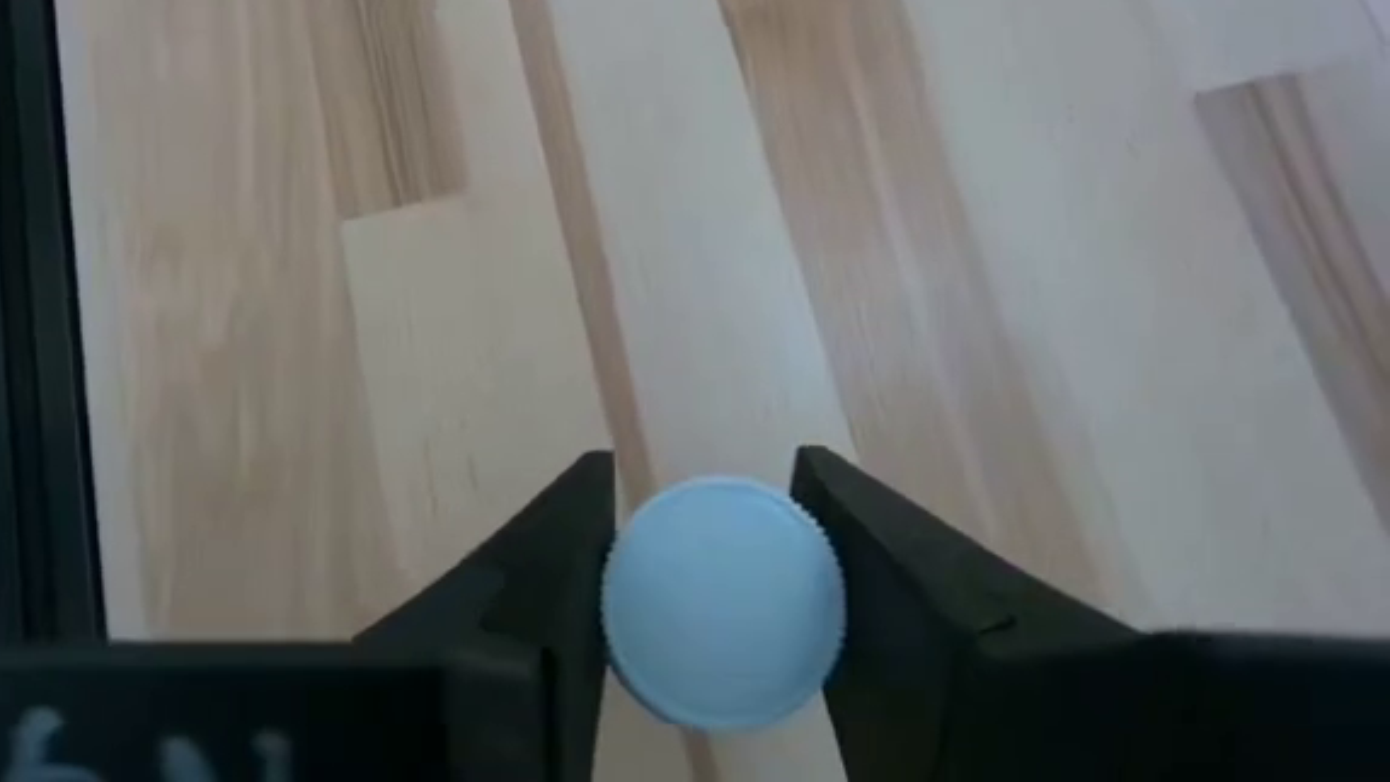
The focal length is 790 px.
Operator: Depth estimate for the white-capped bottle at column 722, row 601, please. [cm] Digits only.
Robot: 8.0
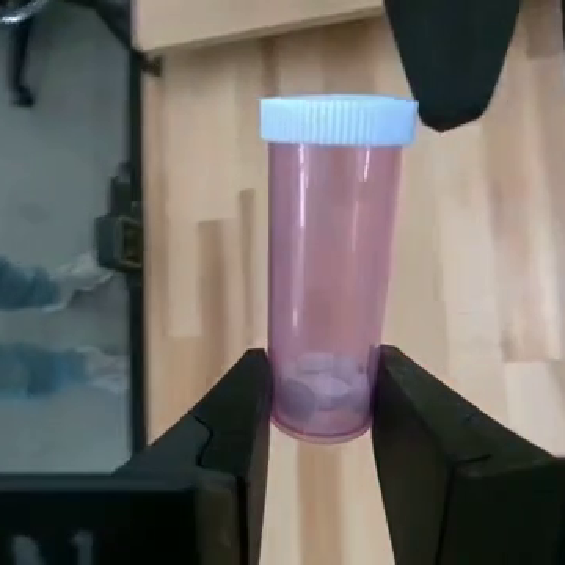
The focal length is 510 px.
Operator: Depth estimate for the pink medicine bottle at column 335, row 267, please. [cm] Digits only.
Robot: 8.7
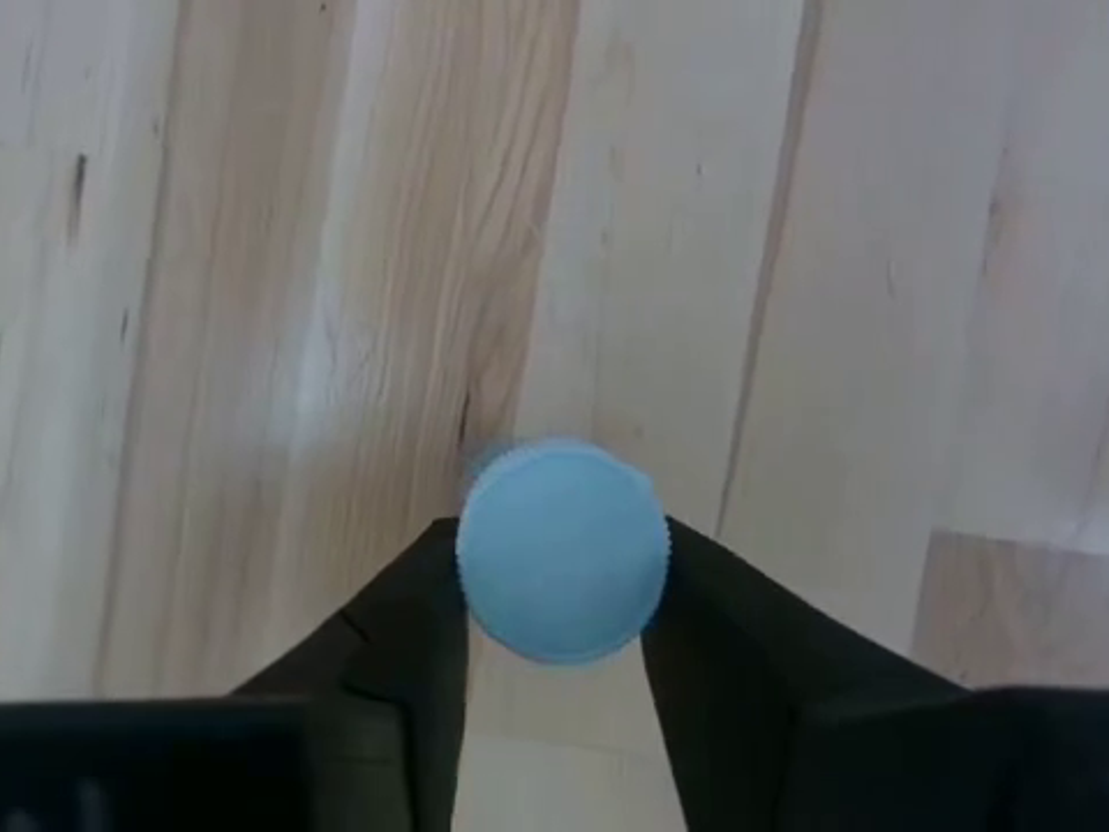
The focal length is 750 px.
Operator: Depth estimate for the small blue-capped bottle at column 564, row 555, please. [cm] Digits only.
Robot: 8.6
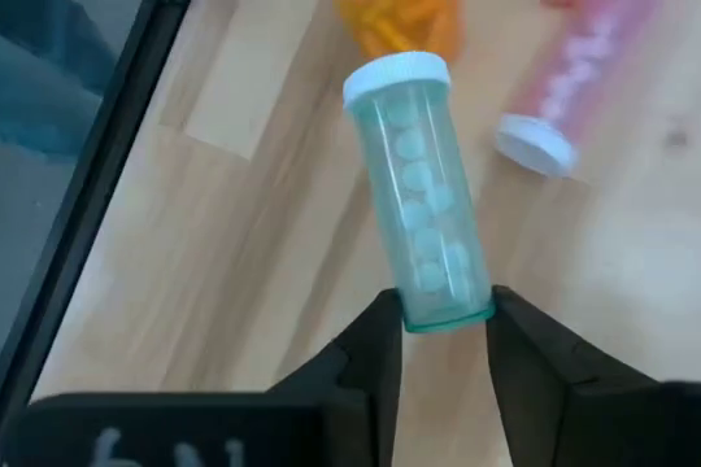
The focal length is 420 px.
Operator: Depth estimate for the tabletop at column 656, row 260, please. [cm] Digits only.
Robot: 13.7
